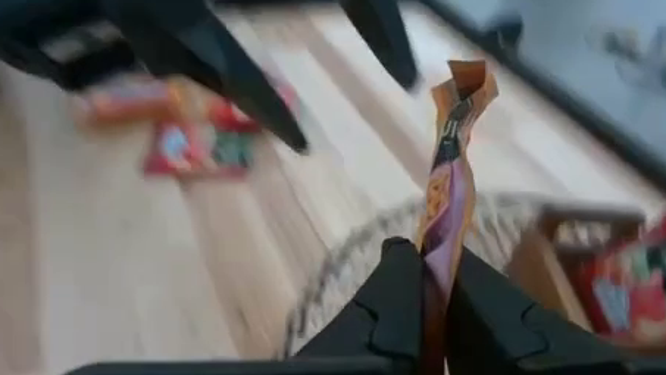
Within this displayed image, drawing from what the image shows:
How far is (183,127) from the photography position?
0.410 meters

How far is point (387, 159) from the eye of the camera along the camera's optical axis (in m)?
0.409

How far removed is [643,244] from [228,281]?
0.255 metres

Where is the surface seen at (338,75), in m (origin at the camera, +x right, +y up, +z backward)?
(0.008, 0.119, -0.508)

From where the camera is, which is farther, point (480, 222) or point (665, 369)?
point (480, 222)

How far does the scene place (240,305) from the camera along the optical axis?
29.1 centimetres

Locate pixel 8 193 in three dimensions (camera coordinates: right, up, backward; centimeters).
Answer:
(-21.3, -0.4, -33.6)

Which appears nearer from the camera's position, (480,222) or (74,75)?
(74,75)

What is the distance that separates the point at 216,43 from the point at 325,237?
0.192m

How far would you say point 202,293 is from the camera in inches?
11.58

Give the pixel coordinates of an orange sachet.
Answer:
(447,174)

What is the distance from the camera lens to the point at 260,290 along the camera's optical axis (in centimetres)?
29.9

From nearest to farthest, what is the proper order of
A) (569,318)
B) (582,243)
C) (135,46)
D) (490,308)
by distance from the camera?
1. (490,308)
2. (135,46)
3. (569,318)
4. (582,243)

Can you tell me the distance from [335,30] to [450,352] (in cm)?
55.0

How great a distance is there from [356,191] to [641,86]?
9.294 ft

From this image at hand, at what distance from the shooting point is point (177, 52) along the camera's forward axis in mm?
180

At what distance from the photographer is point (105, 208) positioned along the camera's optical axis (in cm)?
33.6

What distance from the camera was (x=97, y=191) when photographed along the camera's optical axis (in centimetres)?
34.6
